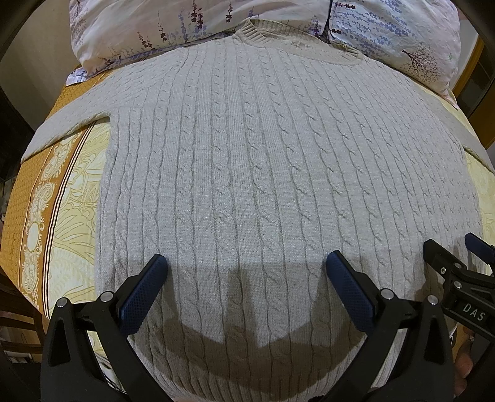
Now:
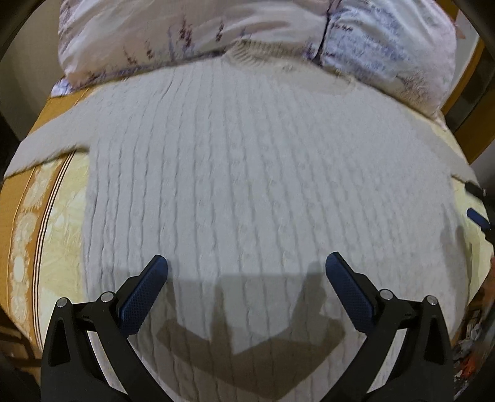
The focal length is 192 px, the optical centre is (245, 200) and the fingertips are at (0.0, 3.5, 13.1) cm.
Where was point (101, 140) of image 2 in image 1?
[121, 108]
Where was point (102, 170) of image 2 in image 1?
[123, 132]
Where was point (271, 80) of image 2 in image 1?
[281, 53]
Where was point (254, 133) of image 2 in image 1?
[267, 99]
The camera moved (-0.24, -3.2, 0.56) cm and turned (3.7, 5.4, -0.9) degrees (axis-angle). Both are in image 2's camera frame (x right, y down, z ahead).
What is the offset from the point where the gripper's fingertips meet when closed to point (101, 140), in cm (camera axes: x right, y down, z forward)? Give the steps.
In image 1: (121, 108)
Lens distortion: too large to triangulate
Depth ≈ 15.7 cm
Right of the camera ≈ -15.6 cm
Down from the camera ≈ -6.5 cm
From the fingertips = (right, down, depth) - fingertips = (-15.6, -6.5, 15.7) - (0.0, 3.5, 13.1) = (-15.6, -10.0, 2.6) cm
Is that point where the fingertips would close? no
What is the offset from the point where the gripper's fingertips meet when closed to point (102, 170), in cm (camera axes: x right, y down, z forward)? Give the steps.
In image 1: (123, 132)
Lens distortion: too large to triangulate
Depth ≈ 14.2 cm
Right of the camera ≈ -13.4 cm
Down from the camera ≈ -2.8 cm
From the fingertips = (right, down, depth) - fingertips = (-13.4, -2.8, 14.2) - (0.0, 3.5, 13.1) = (-13.4, -6.3, 1.1) cm
Is that point where the fingertips would close? no
